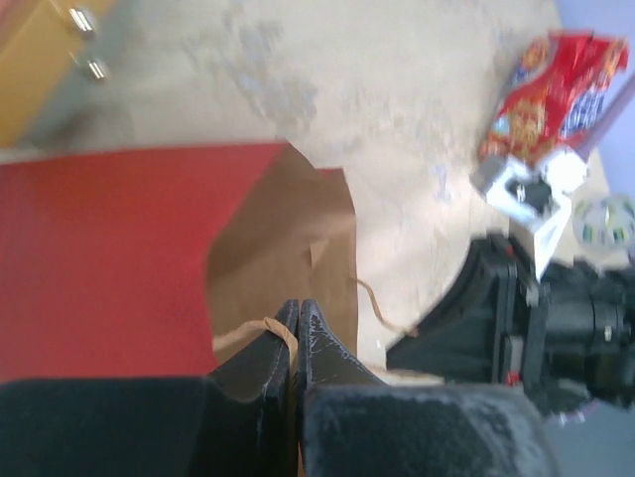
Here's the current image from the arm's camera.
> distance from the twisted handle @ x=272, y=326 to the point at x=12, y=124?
288 millimeters
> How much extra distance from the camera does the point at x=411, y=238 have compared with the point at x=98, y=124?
133 millimeters
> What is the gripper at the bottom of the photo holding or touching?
It has a tan, cord-like handle of the bag between its black fingers.
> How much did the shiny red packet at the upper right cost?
Can't tell from the photo.
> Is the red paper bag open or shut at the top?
The red paper bag is open at the top.
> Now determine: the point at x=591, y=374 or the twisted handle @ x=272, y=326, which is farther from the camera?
the point at x=591, y=374
